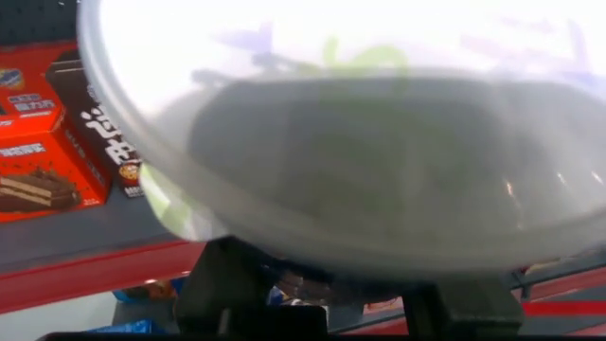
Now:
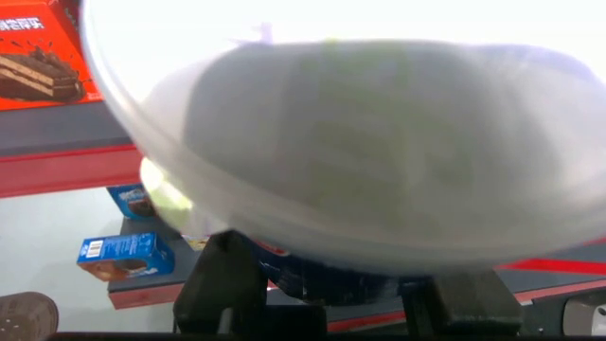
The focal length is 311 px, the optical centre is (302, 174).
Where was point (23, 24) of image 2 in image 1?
[25, 149]
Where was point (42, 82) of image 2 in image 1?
[40, 195]
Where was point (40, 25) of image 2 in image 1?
[42, 149]
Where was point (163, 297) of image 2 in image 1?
out of view
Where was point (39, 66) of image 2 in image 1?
[38, 182]
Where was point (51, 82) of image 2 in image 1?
[49, 194]
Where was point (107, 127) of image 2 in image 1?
[103, 233]
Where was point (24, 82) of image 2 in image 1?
[23, 197]
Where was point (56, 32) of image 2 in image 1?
[56, 153]
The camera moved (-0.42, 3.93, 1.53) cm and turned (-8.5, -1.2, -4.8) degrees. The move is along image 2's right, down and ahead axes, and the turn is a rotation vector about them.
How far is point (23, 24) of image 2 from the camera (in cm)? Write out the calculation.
In image 1: (25, 149)
Lens distortion: small
Without the rotation = (25, 149) rotated by (8.5, 1.2, 4.8) degrees = (34, 79)
Shift in y = 79 - 24 = 55 px
Pixels from centre = 79 - 174 = -95 px
Depth = (focal length * move down - pixels from centre * move ahead) / shift = (311 * 3.93 - (-95) * 1.53) / 55 = (1222.23 - (-145.35)) / 55 = 1367.58 / 55 = 24.9 cm
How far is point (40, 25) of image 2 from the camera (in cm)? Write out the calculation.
In image 1: (42, 149)
Lens distortion: small
Without the rotation = (42, 149) rotated by (8.5, 1.2, 4.8) degrees = (51, 81)
Shift in y = 81 - 25 = 56 px
Pixels from centre = 81 - 174 = -93 px
Depth = (focal length * move down - pixels from centre * move ahead) / shift = (311 * 3.93 - (-93) * 1.53) / 56 = (1222.23 - (-142.29)) / 56 = 1364.52 / 56 = 24.4 cm
